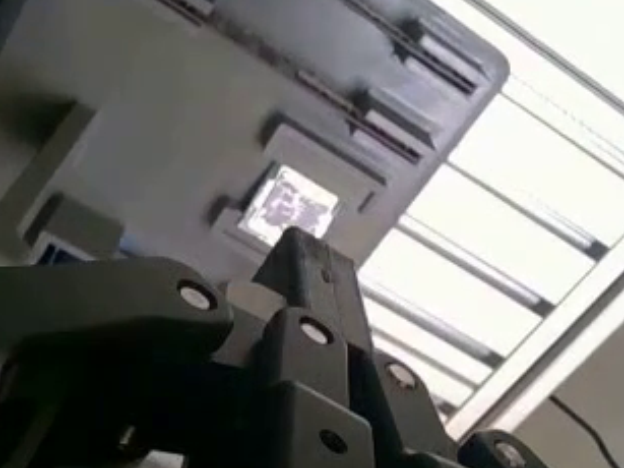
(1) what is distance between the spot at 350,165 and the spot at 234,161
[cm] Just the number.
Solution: 5.2
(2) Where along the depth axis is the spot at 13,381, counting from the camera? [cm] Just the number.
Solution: 8.6
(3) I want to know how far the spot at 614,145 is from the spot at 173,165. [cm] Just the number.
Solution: 20.2
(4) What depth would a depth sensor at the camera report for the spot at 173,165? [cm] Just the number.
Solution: 36.7
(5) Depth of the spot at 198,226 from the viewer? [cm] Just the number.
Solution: 38.1
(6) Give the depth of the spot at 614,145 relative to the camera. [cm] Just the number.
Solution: 37.7
